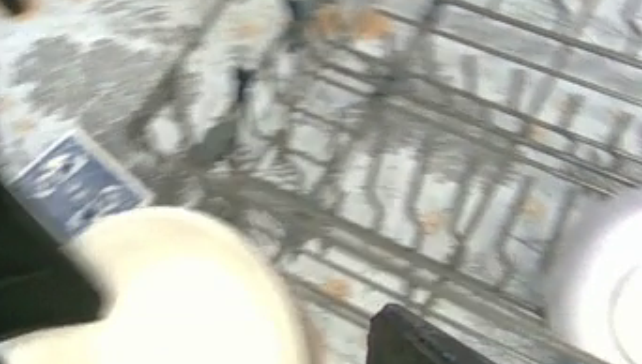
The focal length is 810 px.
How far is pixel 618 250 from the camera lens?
1.285ft

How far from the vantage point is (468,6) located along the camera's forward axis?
62.0cm

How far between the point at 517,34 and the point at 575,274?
0.257 metres

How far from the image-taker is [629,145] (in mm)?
560

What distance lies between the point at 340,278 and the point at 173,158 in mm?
145

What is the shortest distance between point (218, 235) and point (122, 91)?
0.370m

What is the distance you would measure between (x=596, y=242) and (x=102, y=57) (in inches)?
15.10

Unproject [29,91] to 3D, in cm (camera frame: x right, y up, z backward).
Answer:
(-22.4, 7.0, -60.0)

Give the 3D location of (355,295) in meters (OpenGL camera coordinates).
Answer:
(0.019, -0.071, -0.512)

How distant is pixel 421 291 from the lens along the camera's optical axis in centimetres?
51.4

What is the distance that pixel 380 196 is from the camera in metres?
0.547

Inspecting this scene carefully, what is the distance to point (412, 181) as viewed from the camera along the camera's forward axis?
55.0 centimetres

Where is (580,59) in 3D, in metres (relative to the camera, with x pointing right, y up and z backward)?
(0.172, 0.082, -0.594)

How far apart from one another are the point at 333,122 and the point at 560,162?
0.148 m

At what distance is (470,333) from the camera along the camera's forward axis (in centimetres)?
49.9

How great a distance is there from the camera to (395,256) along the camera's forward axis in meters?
0.524

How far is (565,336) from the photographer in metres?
0.402
